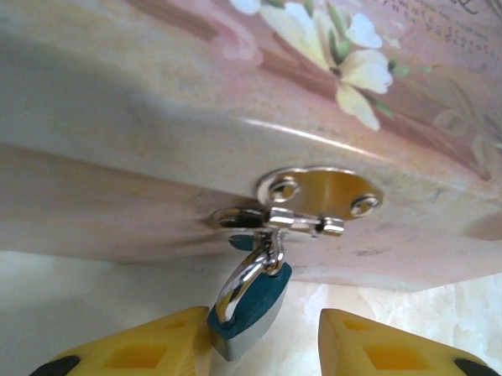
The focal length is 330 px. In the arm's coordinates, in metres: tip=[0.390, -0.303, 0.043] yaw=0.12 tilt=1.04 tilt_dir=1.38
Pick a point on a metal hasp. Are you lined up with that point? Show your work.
Metal hasp: at (319, 197)
Spot straight below the gripper: (265, 324)
Offset right in the picture ≈ -0.015 m (as if seen from straight overhead; perspective puts the point's pixel right of the landing spot)
Offset up in the picture ≈ 0.013 m
Picture right, in the arm's axes = (cos(yaw), sin(yaw)) = (cos(0.12), sin(0.12)) = (0.993, 0.120)
Picture up, in the arm's axes = (-sin(yaw), cos(yaw)) = (-0.120, 0.993)
Move = offset right * picture right + offset up * picture up = -0.015 * (0.993, 0.120) + 0.013 * (-0.120, 0.993) = (-0.016, 0.011) m
Goal = tip + move = (0.390, -0.303) + (-0.016, 0.011) = (0.374, -0.292) m
Length of the move = sqrt((-0.016)^2 + 0.011^2) = 0.019 m
Lined up (within 0.02 m)? 0.019 < 0.02, so yes
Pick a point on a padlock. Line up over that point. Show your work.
Padlock: at (252, 309)
Spot straight below the gripper: (265, 324)
Offset right in the picture ≈ -0.012 m
Offset up in the picture ≈ 0.000 m
Picture right, in the arm's axes = (cos(yaw), sin(yaw)) = (cos(0.12), sin(0.12)) = (0.993, 0.120)
Picture up, in the arm's axes = (-sin(yaw), cos(yaw)) = (-0.120, 0.993)
Move = offset right * picture right + offset up * picture up = -0.012 * (0.993, 0.120) + 0.000 * (-0.120, 0.993) = (-0.012, -0.001) m
Goal = tip + move = (0.390, -0.303) + (-0.012, -0.001) = (0.378, -0.304) m
Length of the move = sqrt((-0.012)^2 + (-0.001)^2) = 0.012 m
Already lined up (within 0.02 m)? 0.012 < 0.02, so yes
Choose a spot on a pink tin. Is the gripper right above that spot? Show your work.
Pink tin: at (252, 91)
Spot straight below the gripper: (265, 324)
Offset right in the picture ≈ -0.033 m
Offset up in the picture ≈ 0.020 m
Picture right, in the arm's axes = (cos(yaw), sin(yaw)) = (cos(0.12), sin(0.12)) = (0.993, 0.120)
Picture up, in the arm's axes = (-sin(yaw), cos(yaw)) = (-0.120, 0.993)
Move = offset right * picture right + offset up * picture up = -0.033 * (0.993, 0.120) + 0.020 * (-0.120, 0.993) = (-0.035, 0.016) m
Goal = tip + move = (0.390, -0.303) + (-0.035, 0.016) = (0.355, -0.287) m
Length of the move = sqrt((-0.035)^2 + 0.016^2) = 0.038 m
Lined up (within 0.02 m)? 0.038 >= 0.02, so no
